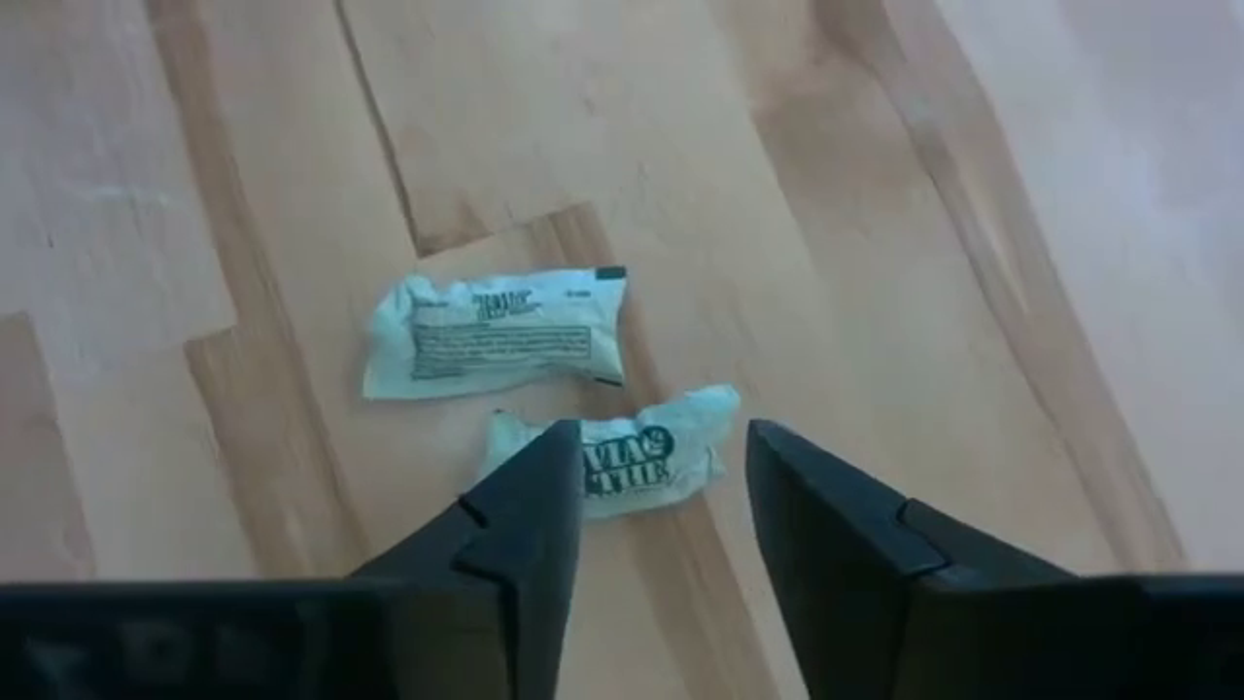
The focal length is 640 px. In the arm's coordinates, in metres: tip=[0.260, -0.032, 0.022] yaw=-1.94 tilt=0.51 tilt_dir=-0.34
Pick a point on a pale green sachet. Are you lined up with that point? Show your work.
Pale green sachet: pixel (486, 333)
Going straight down, the gripper lands at: (670, 451)
Offset right in the picture ~ -0.039 m
Offset up in the picture ~ 0.024 m
Picture right, in the arm's axes = (cos(yaw), sin(yaw)) = (cos(-1.94), sin(-1.94)) = (-0.361, -0.933)
Picture up, in the arm's axes = (-sin(yaw), cos(yaw)) = (0.933, -0.361)
Move = offset right * picture right + offset up * picture up = -0.039 * (-0.361, -0.933) + 0.024 * (0.933, -0.361) = (0.036, 0.028) m
New position = tip + move = (0.260, -0.032) + (0.036, 0.028) = (0.296, -0.004) m
Length of the move = sqrt(0.036**2 + 0.028**2) = 0.046 m
Lined up (within 0.02 m)? 0.046 >= 0.02, so no
